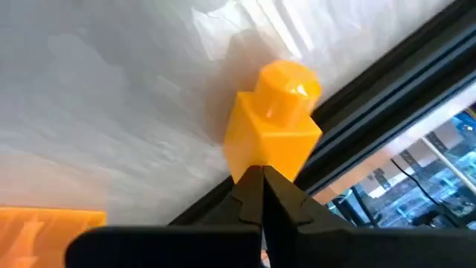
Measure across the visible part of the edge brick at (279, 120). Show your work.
True size ≈ 4.0 cm
Edges: (227, 122), (312, 119)
Size in pixels = √((312 − 227)² + (122 − 119)²) = 85 px
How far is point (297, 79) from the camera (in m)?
0.097
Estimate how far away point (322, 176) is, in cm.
17.8
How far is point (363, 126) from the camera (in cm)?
16.1
